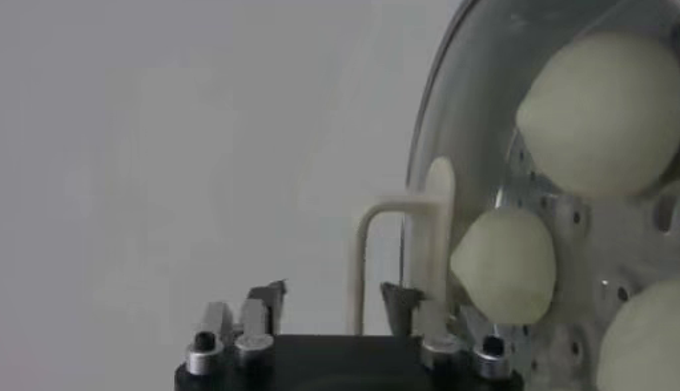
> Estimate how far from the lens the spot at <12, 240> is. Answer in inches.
Estimated at 19.5in.
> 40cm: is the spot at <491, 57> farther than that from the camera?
no
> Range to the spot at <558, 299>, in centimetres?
Maybe 26.3cm.
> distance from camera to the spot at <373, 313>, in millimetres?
About 551mm.
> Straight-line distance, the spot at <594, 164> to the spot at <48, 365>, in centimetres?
Best guess: 61.6cm.
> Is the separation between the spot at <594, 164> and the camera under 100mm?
no
